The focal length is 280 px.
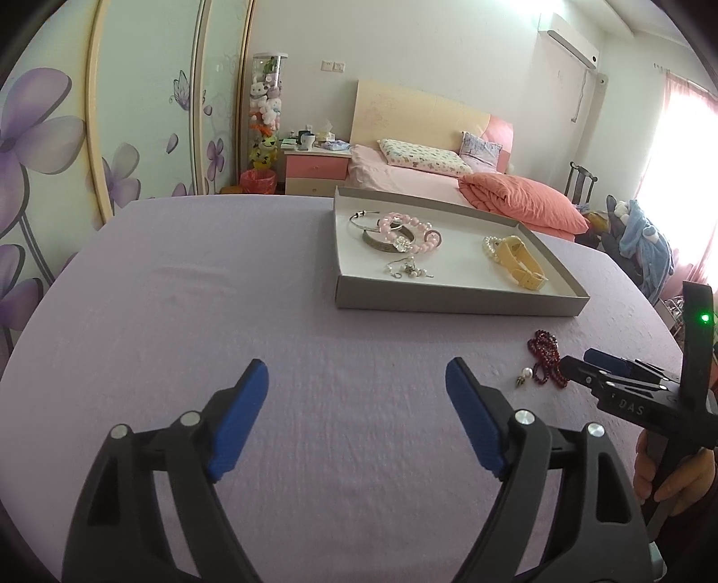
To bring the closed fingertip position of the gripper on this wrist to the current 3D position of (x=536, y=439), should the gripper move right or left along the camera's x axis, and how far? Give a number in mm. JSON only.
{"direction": "right", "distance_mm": 52}

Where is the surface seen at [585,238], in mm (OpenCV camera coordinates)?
(2109, -496, 1869)

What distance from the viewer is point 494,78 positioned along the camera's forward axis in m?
1.66

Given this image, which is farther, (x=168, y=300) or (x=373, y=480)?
(x=168, y=300)

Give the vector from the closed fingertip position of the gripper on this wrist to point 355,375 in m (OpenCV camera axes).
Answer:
(-0.002, 0.024, 0.060)

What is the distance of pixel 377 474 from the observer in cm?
13.8

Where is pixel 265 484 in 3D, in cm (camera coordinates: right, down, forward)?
(-5.2, 10.9, 12.2)

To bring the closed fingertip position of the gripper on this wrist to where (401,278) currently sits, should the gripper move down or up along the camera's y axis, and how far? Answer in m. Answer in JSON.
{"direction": "up", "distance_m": 0.049}

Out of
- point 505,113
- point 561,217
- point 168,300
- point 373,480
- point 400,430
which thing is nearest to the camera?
point 373,480

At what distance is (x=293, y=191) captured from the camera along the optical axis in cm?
186.9

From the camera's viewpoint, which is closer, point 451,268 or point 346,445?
point 346,445

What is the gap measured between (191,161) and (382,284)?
4.577 ft

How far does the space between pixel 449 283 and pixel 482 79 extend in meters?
2.50

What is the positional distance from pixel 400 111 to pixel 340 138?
1.758ft

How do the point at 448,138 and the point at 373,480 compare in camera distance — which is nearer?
the point at 373,480

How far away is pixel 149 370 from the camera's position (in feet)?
0.51

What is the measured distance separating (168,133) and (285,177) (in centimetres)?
117.5

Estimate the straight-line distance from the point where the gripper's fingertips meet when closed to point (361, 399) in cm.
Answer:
5.9

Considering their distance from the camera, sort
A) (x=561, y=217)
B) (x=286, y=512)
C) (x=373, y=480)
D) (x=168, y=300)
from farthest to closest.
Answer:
(x=561, y=217) > (x=168, y=300) > (x=373, y=480) > (x=286, y=512)

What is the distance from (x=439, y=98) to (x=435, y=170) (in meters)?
0.74

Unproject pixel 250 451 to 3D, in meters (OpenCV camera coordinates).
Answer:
(-0.064, 0.095, 0.136)

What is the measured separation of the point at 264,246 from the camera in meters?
0.29

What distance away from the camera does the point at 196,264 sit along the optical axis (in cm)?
25.1

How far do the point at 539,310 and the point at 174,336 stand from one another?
0.36 meters

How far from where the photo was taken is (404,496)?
0.13 metres

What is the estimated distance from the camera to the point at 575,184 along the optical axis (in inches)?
76.90

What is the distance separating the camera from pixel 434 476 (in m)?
0.14
